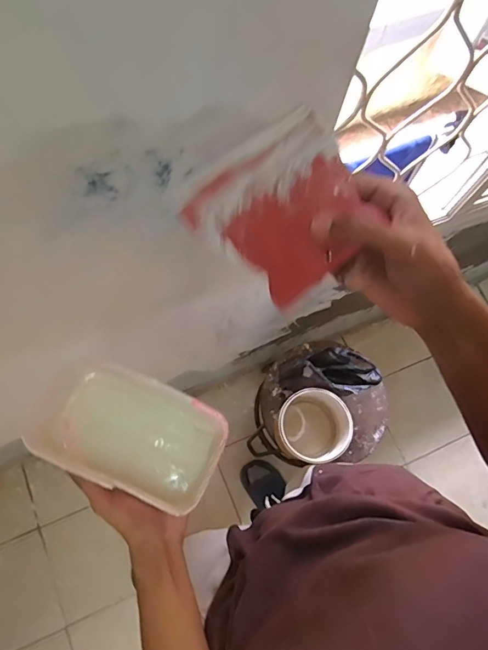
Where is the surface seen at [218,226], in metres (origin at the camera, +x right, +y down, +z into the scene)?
(-0.017, -0.067, 0.293)

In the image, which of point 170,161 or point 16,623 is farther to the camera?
point 16,623

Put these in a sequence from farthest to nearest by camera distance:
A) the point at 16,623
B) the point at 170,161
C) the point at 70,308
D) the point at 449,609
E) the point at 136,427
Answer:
the point at 16,623 > the point at 70,308 > the point at 136,427 > the point at 170,161 > the point at 449,609

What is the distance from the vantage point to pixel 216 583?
1.817ft

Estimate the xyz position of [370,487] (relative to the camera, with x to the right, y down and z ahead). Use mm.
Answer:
(151, 194, 519)

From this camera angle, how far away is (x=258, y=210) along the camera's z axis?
0.980ft

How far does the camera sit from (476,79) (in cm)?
103.7

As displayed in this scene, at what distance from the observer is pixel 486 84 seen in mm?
988

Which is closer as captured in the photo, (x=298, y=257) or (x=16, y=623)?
(x=298, y=257)

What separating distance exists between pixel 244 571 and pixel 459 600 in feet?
0.761

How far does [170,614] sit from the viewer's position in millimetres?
416

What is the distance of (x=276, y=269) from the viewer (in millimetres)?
293

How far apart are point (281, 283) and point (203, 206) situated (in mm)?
73

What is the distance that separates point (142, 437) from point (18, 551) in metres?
1.223

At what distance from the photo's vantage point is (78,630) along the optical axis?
1329 millimetres

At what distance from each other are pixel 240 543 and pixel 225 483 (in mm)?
973

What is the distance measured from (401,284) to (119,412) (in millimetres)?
325

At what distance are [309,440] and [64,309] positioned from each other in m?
0.636

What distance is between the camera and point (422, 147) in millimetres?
1166

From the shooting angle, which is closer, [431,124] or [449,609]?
[449,609]

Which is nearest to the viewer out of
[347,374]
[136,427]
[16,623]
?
[136,427]

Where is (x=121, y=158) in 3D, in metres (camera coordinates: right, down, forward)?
(-0.114, -0.154, 0.402)

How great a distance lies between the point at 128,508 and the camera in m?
0.451
